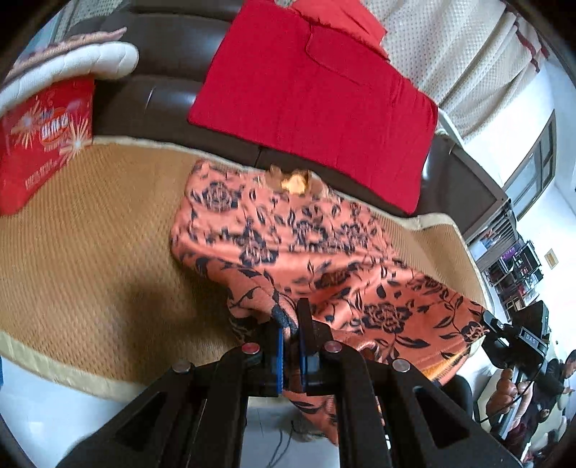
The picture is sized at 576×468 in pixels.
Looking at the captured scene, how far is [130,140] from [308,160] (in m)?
0.461

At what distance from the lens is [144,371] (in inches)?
6.29

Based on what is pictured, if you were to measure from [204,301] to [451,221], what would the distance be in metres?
0.962

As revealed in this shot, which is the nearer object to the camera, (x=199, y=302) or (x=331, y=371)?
(x=331, y=371)

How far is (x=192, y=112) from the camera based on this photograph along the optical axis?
0.409m

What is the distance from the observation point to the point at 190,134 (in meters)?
0.444

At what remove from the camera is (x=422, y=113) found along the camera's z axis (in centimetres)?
61.6

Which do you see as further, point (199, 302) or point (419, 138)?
point (419, 138)

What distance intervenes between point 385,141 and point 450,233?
0.452 meters

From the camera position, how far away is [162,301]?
210 mm

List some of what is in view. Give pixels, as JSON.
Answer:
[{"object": "padded white cushion", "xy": [83, 68]}, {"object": "red printed carton", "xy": [40, 140]}, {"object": "woven tan straw mat", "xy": [90, 252]}, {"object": "dark brown sofa backrest", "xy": [166, 65]}]

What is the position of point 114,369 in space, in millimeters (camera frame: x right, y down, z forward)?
(-169, 120, 143)

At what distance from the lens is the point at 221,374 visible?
2.47 inches

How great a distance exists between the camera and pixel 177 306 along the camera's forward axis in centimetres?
21.6

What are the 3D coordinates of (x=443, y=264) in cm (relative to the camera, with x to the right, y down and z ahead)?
(55.7, 5.9, 64.2)

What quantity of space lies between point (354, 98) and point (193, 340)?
69.3 cm

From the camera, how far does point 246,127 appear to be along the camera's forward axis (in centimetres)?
47.5

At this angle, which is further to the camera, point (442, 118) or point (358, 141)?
point (442, 118)
